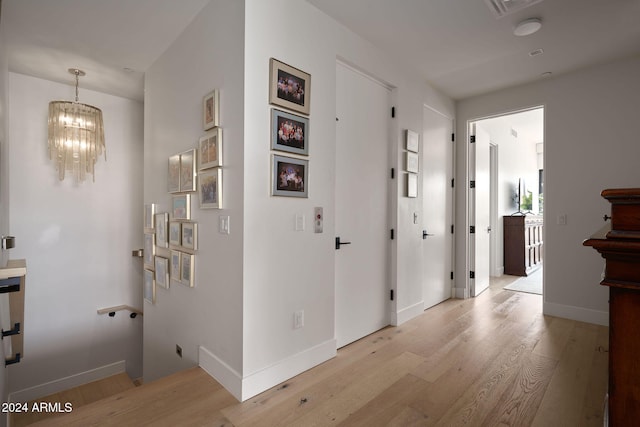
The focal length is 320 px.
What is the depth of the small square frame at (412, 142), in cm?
337.1
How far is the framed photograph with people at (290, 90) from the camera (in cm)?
216.8
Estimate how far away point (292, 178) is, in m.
2.172
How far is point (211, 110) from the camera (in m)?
2.231
